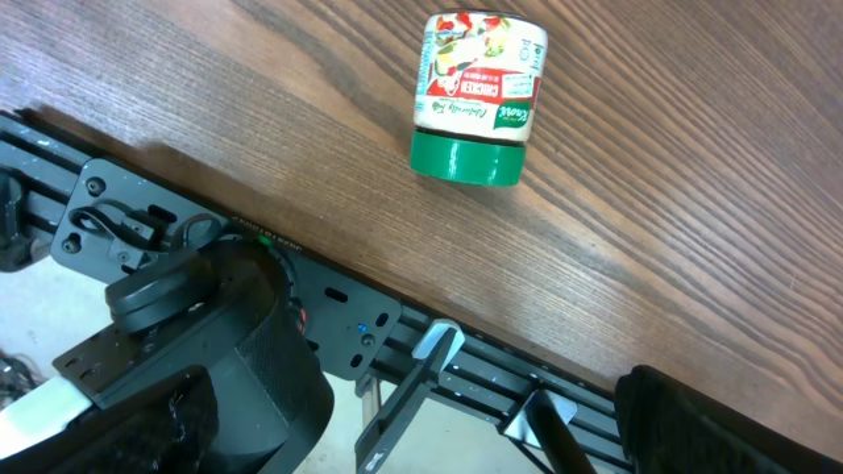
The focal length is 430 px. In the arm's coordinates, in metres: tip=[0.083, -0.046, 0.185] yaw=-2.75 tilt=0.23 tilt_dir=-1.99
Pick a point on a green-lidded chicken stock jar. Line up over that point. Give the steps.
Green-lidded chicken stock jar: pixel (484, 50)
Going straight down, the gripper lands at: (373, 198)
Offset right in the picture ≈ 0.053 m
Offset up in the picture ≈ 0.086 m
Picture right, in the arm's axes = (cos(yaw), sin(yaw)) = (cos(-2.75), sin(-2.75)) = (-0.924, -0.382)
Picture up, in the arm's axes = (-sin(yaw), cos(yaw)) = (0.382, -0.924)
Move = offset right * picture right + offset up * picture up = 0.053 * (-0.924, -0.382) + 0.086 * (0.382, -0.924) = (-0.016, -0.100) m
Goal = tip + move = (0.083, -0.046) + (-0.016, -0.100) = (0.067, -0.146) m
Distance to move = sqrt((-0.016)^2 + (-0.100)^2) = 0.101 m
Lined up before moving (within 0.02 m)? 0.101 >= 0.02, so no
